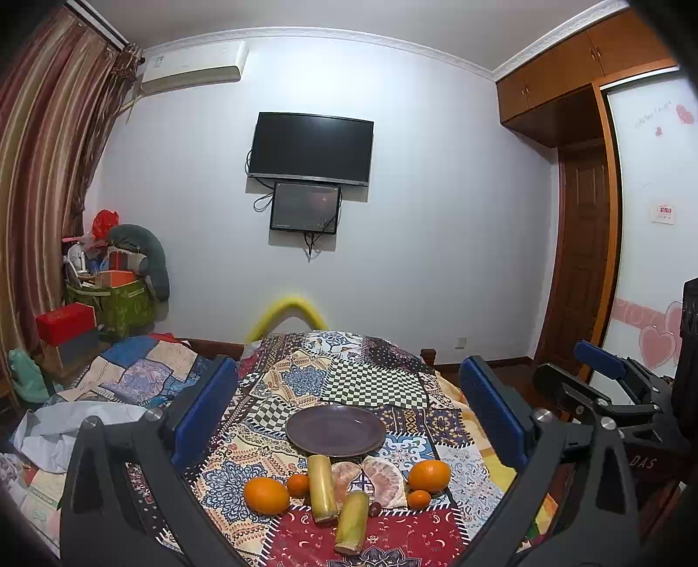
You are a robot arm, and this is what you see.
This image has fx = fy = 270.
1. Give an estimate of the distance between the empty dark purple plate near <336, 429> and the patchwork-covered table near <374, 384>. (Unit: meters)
They're about 0.24 m apart.
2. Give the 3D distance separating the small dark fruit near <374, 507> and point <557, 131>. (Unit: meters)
Approximately 2.45 m.
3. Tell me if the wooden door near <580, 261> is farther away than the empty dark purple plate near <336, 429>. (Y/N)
Y
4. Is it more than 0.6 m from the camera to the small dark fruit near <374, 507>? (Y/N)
N
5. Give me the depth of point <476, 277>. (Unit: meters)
The camera is 1.82 m from point <476, 277>.
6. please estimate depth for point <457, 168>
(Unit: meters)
That's 1.65 m.
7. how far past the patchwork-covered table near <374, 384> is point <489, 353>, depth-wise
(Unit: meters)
Point <489, 353> sits 1.29 m further back.
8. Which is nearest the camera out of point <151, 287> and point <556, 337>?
It looks like point <151, 287> is nearer.
